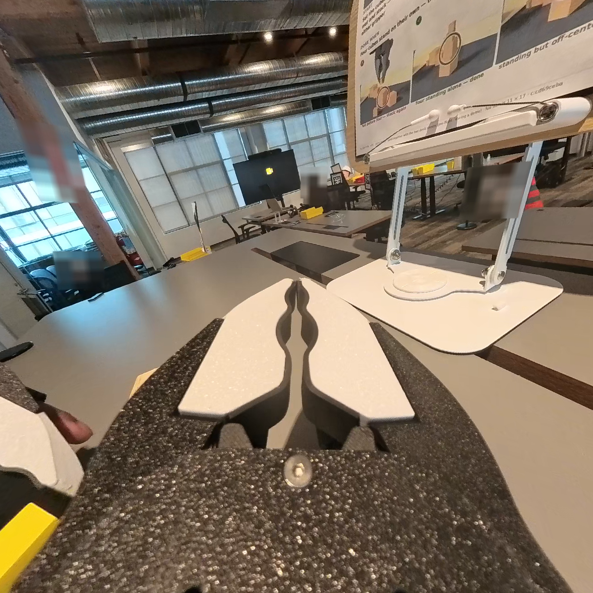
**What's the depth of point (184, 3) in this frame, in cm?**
Around 186.0 cm.

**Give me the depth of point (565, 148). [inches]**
About 157.0 in from the camera.

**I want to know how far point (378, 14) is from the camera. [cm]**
29.7 cm, roughly.

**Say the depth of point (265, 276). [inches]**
20.0 in or so.

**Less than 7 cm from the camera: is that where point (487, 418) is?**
no

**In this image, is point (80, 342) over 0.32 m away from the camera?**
yes

